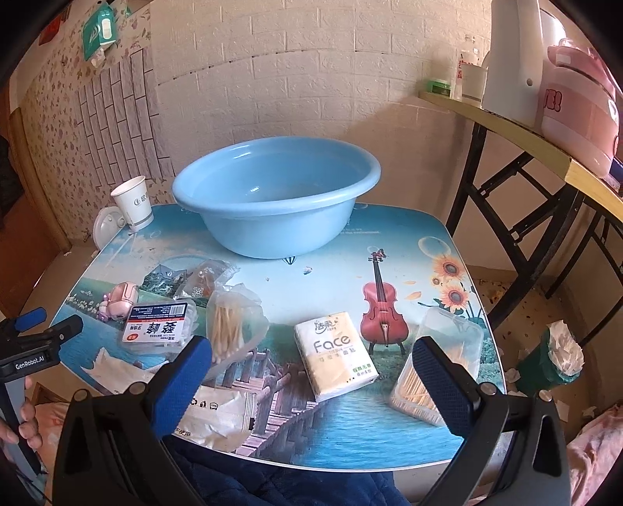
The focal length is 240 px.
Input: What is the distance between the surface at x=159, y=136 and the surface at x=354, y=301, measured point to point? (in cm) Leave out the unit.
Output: 95.2
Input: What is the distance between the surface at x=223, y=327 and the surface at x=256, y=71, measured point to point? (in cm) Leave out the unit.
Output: 73.0
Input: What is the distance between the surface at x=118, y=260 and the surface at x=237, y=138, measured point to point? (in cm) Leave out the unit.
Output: 58.8
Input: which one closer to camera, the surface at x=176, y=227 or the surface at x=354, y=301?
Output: surface at x=354, y=301
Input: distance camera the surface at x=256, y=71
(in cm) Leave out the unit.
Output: 52.1
